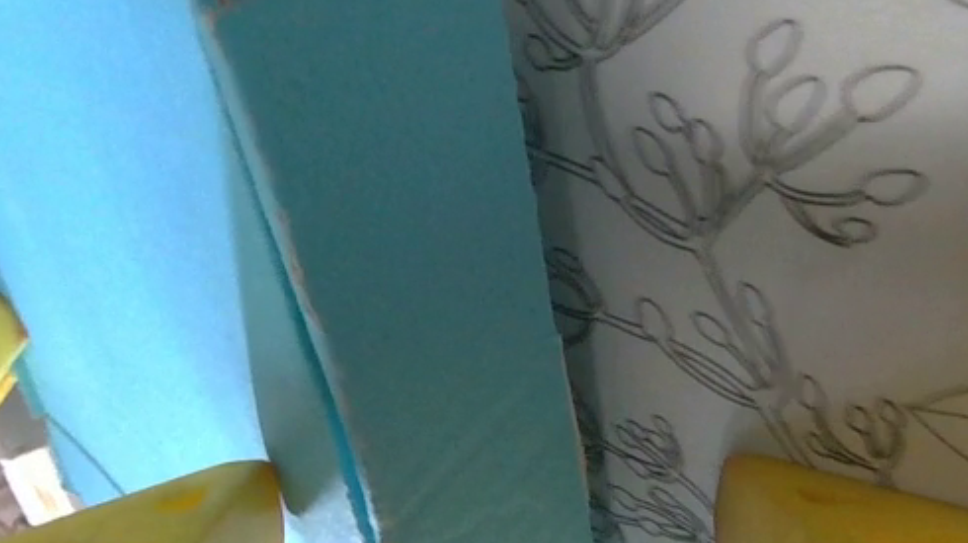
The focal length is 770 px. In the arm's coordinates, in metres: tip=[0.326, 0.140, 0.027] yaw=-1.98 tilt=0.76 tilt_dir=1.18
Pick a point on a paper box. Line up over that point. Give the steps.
Paper box: at (407, 281)
Where the gripper would land: (501, 494)
Error right in the picture ≈ -0.002 m
Error up in the picture ≈ 0.034 m
Picture right, in the arm's axes = (cos(yaw), sin(yaw)) = (cos(-1.98), sin(-1.98)) = (-0.398, -0.917)
Picture up, in the arm's axes = (-sin(yaw), cos(yaw)) = (0.917, -0.398)
Move = error right × picture right + error up × picture up = -0.002 × (-0.398, -0.917) + 0.034 × (0.917, -0.398) = (0.032, -0.012) m
Target = tip + move = (0.326, 0.140) + (0.032, -0.012) = (0.358, 0.128) m
Distance to move = √(0.032² + (-0.012)²) = 0.034 m
Lined up before moving (within 0.02 m)? 0.034 ≥ 0.02, so no
